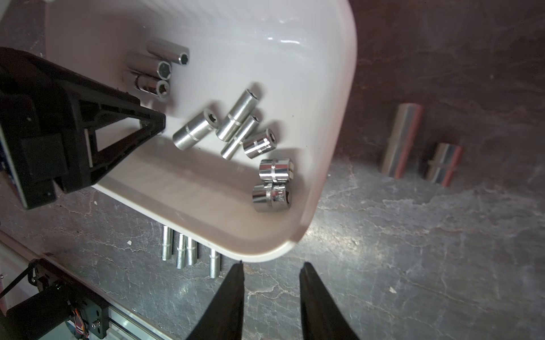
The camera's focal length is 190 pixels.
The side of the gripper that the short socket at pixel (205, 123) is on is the left.
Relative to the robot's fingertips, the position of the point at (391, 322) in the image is lower.
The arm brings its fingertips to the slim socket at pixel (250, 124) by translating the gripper 0.7 inches left, 1.7 inches up and 4.2 inches forward.
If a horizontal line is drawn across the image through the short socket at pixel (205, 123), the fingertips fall below it.
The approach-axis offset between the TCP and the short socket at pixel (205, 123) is 4.6 inches.
